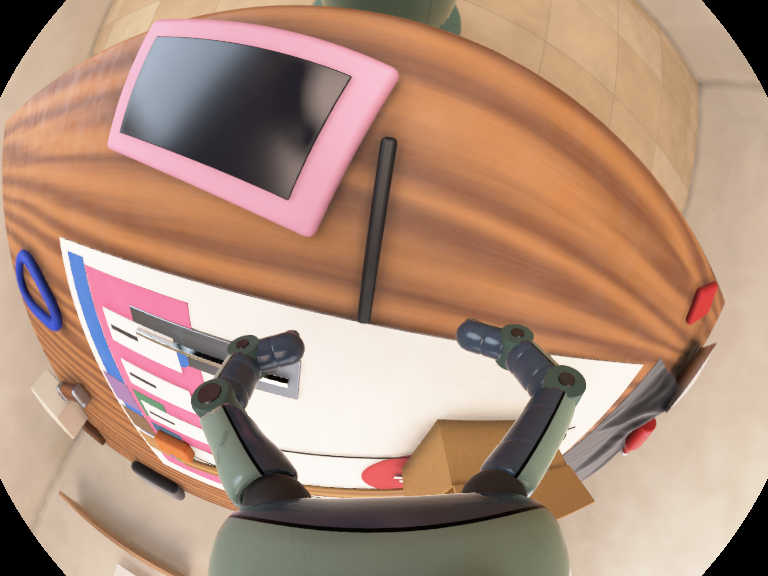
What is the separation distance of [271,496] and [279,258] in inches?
6.92

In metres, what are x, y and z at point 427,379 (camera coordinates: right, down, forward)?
(0.043, 0.090, 0.240)

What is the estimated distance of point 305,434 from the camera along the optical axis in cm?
28.2

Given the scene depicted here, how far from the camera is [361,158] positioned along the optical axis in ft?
0.51

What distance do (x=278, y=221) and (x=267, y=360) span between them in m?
0.12

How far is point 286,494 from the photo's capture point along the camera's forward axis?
0.03 meters

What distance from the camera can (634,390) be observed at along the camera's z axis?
1.054ft

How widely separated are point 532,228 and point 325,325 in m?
0.19

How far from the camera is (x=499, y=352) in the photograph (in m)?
0.07

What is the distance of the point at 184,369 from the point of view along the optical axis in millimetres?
231

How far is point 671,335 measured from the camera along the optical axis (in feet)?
0.87

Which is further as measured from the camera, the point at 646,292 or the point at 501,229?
the point at 646,292

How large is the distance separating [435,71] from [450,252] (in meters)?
0.13

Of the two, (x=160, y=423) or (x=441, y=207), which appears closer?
(x=441, y=207)

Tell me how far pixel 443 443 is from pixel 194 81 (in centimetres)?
39.6

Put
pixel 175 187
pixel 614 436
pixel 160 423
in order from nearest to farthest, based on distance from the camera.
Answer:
pixel 175 187 < pixel 160 423 < pixel 614 436

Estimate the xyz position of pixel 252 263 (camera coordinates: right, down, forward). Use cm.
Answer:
(-10.4, -1.9, 18.6)

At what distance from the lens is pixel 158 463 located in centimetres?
43.8

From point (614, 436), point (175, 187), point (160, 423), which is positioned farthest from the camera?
point (614, 436)

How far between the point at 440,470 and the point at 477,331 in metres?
0.24

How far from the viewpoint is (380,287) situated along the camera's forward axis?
199mm

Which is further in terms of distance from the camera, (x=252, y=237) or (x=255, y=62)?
(x=252, y=237)

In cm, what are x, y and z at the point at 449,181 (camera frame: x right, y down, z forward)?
(4.5, -7.4, 16.5)
